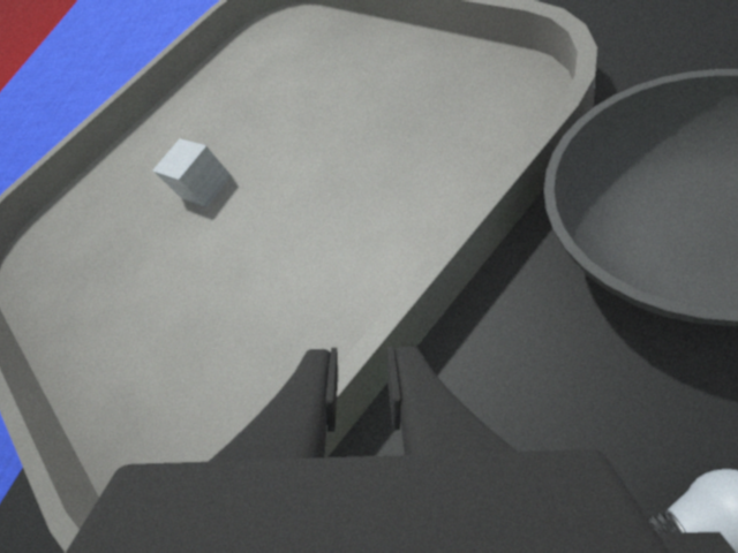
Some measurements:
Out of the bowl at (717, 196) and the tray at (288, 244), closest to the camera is the bowl.
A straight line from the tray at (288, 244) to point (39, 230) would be 7.3 in long.
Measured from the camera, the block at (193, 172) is 9.4 in away.
